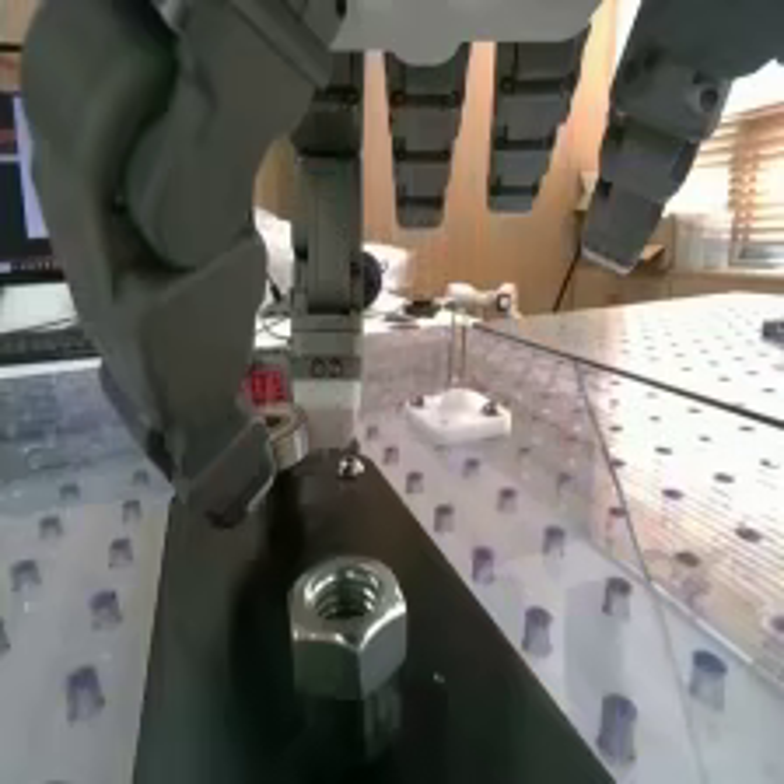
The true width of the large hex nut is 17 mm.
